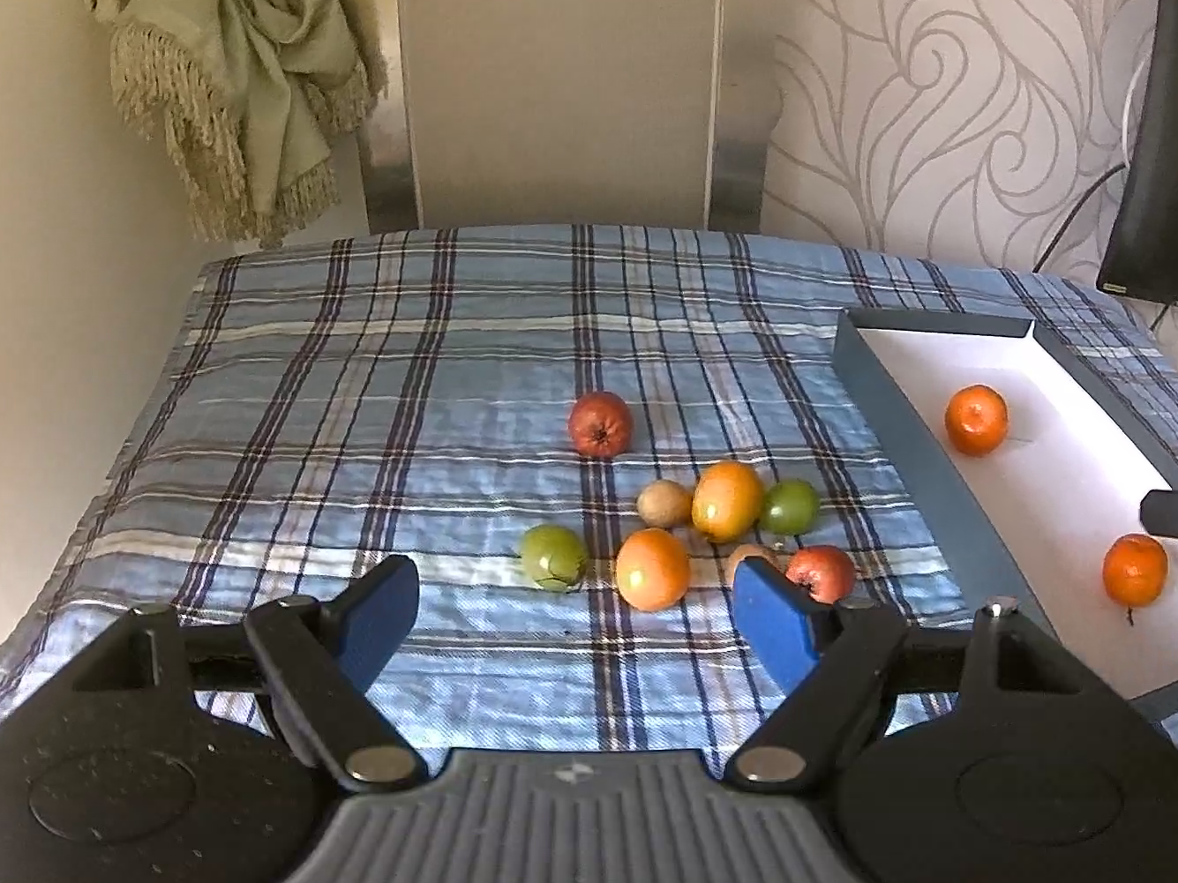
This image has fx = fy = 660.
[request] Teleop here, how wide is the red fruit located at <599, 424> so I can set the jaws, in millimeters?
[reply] 33
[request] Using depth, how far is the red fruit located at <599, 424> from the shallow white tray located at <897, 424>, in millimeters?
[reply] 160
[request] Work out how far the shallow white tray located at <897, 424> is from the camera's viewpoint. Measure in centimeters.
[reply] 32.5
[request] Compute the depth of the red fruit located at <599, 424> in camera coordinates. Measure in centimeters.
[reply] 33.3
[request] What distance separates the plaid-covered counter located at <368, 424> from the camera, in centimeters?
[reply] 36.7
